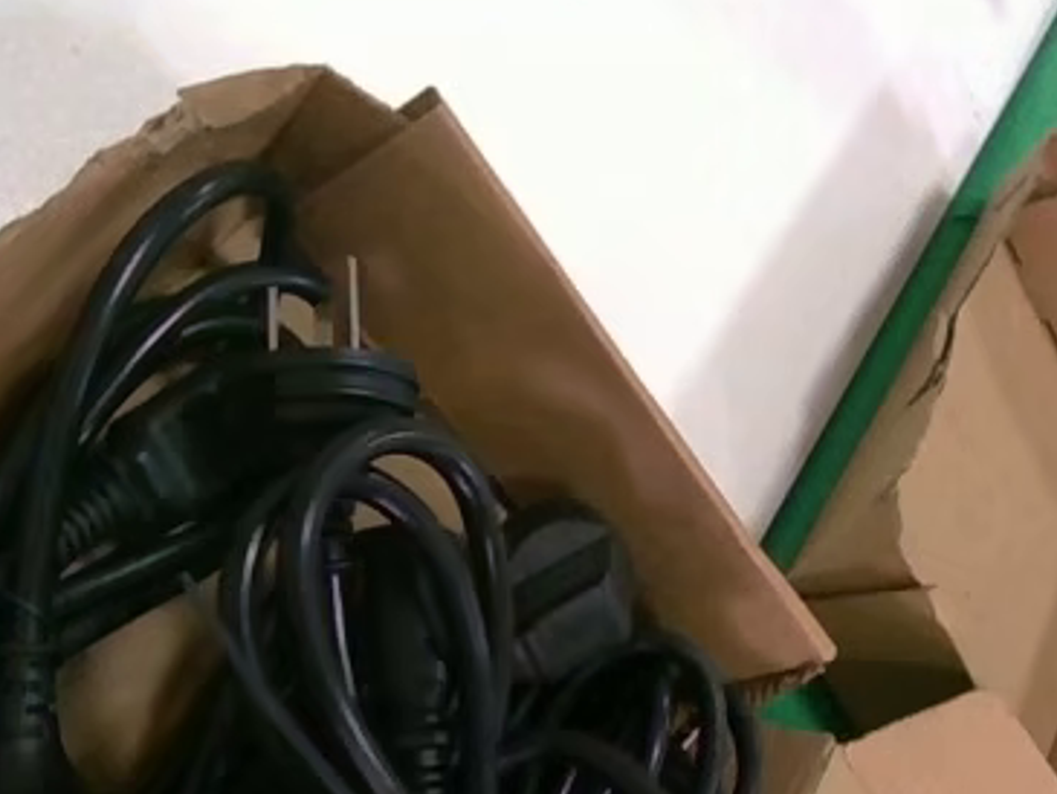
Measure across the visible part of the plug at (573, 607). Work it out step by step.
Actual span ≈ 3.8 cm
Edges: (566, 502), (577, 667)
Span in the image = √((577 - 566)² + (667 - 502)²) = 165 px
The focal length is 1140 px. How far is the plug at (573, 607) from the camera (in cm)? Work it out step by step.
Distance = focal length · actual span / span in the image = 1140 · 3.8 / 165 = 26.3 cm
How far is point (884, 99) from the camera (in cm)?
45.5
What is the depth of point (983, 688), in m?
0.336
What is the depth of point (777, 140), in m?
0.404
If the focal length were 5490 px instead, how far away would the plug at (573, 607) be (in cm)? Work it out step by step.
Distance = focal length · actual span / span in the image = 5490 · 3.8 / 165 = 126.4 cm
